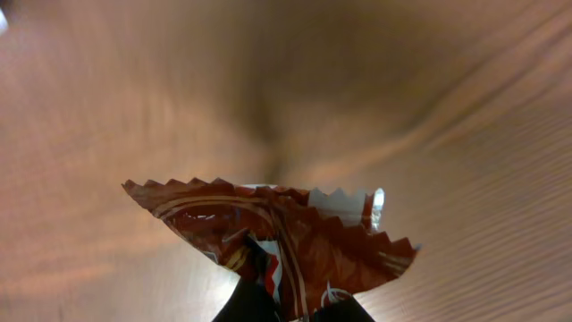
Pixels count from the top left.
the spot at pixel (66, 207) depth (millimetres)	208
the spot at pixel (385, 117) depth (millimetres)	212
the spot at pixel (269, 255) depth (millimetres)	78
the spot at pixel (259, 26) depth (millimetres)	209
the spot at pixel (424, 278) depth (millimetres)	213
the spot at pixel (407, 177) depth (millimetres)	213
